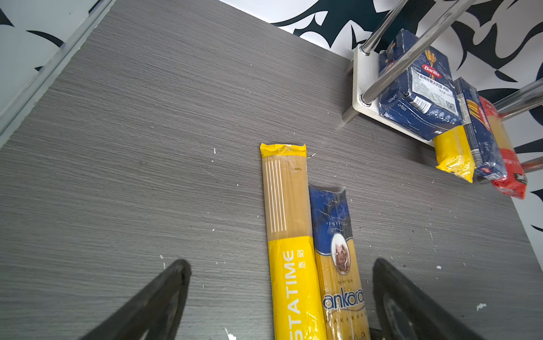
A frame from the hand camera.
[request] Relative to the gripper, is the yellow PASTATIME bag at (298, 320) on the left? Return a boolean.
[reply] false
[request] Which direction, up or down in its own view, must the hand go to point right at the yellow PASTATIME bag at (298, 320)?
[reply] down
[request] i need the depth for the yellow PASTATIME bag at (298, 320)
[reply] 23.7 cm
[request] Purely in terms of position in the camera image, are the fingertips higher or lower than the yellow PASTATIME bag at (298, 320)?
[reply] higher
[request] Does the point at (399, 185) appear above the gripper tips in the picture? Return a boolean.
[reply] true
